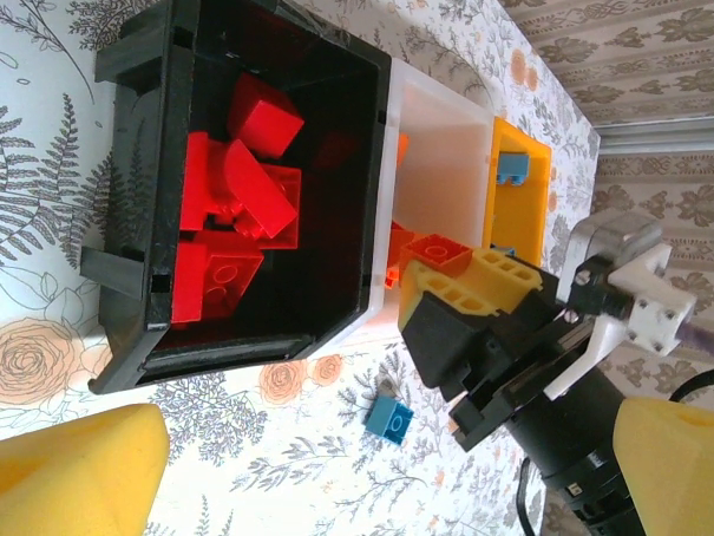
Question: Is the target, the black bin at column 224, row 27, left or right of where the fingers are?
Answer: left

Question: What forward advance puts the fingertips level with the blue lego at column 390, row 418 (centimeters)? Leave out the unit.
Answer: 22

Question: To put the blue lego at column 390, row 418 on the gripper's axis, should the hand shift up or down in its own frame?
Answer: down

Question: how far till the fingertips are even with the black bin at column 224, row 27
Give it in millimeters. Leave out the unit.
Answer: 158

